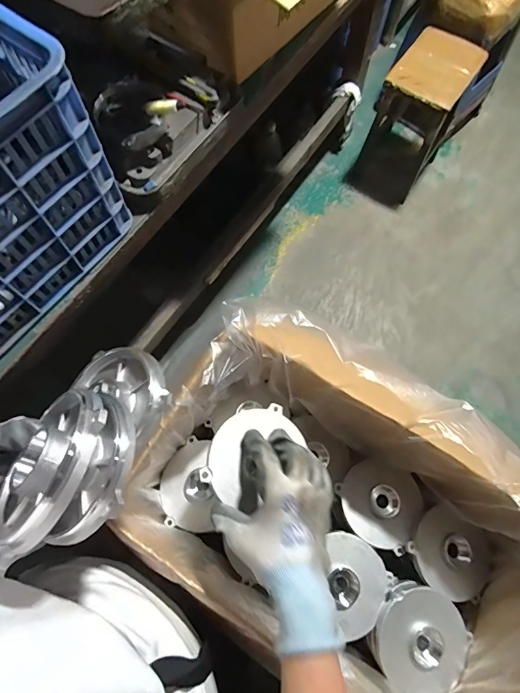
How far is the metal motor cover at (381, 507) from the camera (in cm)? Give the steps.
Edges: (338, 485), (419, 521)
Real size: about 11.9 cm
Size in pixels = sqrt((419 - 338)^2 + (521 - 485)^2) = 89 px
Focal length: about 390 px
Depth = focal length * real size / size in pixels = 390 * 11.9 / 89 = 52.1 cm
